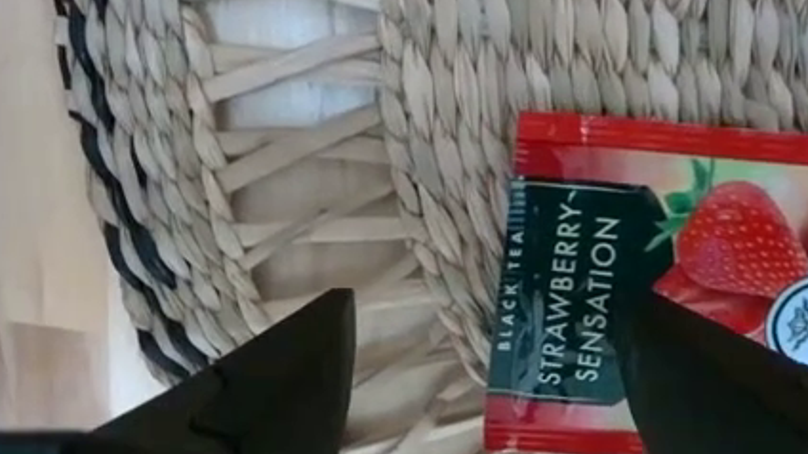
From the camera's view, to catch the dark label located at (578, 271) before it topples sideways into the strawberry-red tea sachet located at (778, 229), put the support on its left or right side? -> Right.
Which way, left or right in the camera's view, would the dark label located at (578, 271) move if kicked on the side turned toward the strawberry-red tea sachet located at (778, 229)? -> Left.
